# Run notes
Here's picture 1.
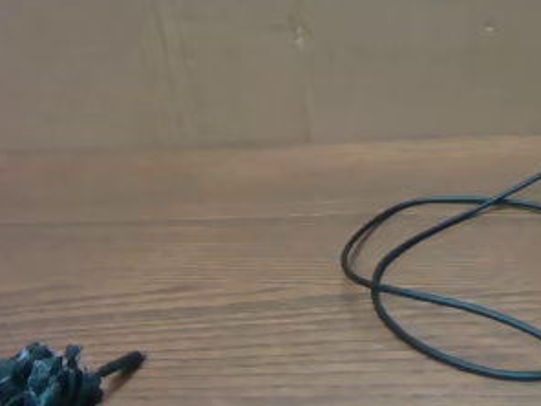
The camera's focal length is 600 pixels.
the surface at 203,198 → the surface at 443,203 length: 22.8 cm
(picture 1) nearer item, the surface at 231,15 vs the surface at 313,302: the surface at 313,302
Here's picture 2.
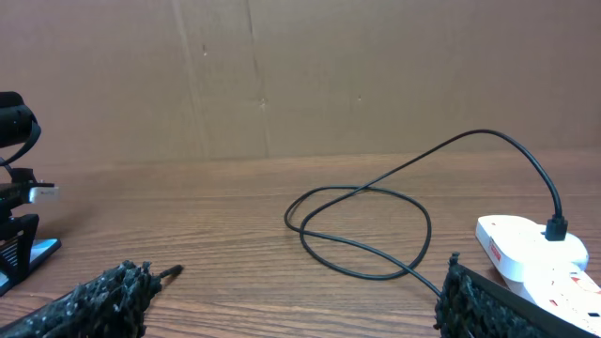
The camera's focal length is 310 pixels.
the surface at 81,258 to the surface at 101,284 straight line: 42.5 cm
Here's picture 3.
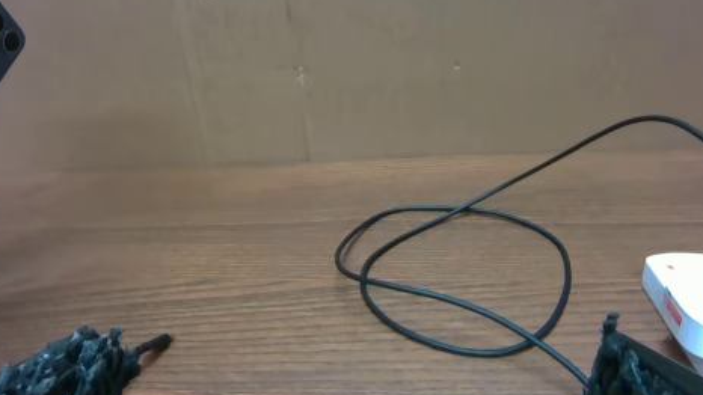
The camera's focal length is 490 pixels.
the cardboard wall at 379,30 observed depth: 57.7 cm
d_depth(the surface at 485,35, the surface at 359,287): 15.0 cm
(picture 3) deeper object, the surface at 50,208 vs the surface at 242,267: the surface at 50,208
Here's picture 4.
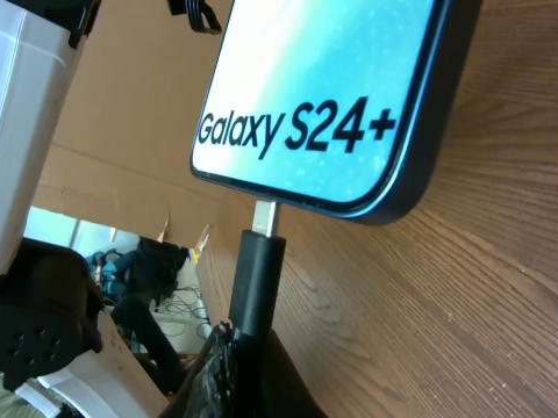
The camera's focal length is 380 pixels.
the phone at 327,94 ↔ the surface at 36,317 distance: 27.5 cm
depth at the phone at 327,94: 6.5 cm
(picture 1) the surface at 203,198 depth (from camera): 58.5 cm
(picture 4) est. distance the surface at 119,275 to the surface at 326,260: 304.6 cm
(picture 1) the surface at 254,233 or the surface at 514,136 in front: the surface at 254,233
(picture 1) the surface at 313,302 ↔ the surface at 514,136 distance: 31.4 cm
